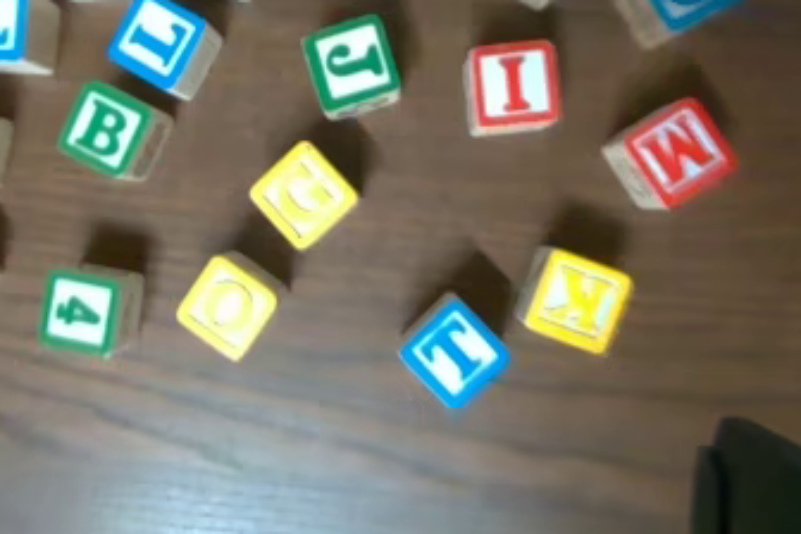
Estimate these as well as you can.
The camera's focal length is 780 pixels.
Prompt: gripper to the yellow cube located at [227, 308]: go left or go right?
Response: Left!

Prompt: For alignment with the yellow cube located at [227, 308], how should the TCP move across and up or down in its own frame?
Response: Left: 3.3 cm, down: 8.0 cm.

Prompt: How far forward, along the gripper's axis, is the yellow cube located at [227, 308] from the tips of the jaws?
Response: 18.1 cm.

